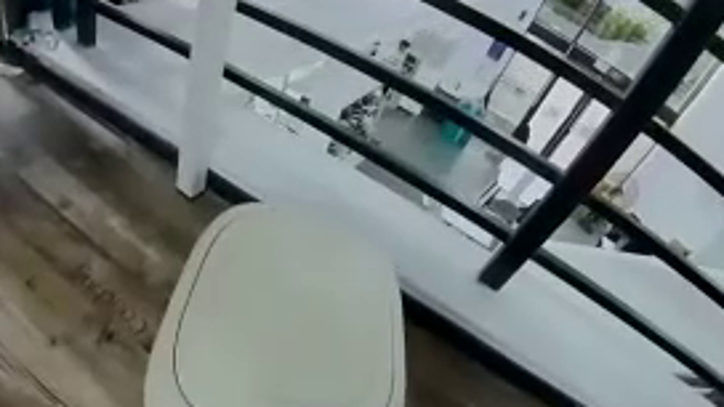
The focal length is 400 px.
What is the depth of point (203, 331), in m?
0.316
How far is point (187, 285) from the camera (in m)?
0.347
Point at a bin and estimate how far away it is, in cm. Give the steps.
Position in the image: (278, 328)
Opposite edges: (154, 341), (404, 328)
Apparent size = sqrt((404 - 154)^2 + (341 - 328)^2) = 250 px
True size: about 23.0 cm
Depth = focal length * true size / apparent size = 400 * 23.0 / 250 = 36.8 cm
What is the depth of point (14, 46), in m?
1.075
